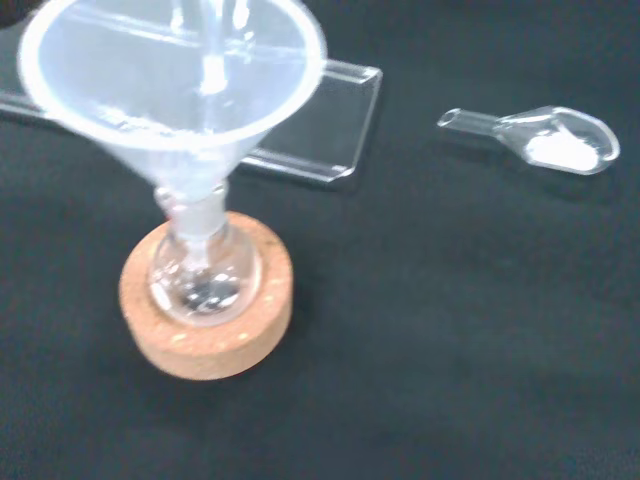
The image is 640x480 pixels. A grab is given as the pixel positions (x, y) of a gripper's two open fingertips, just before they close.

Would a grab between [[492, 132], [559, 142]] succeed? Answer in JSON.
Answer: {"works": false, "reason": "too_narrow"}

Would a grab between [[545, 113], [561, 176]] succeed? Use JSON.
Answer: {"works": true}

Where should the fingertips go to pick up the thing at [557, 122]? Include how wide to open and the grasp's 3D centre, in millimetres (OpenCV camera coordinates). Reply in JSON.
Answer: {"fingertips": [[523, 107], [525, 168]], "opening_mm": 54, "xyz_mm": [126, -65, 384]}

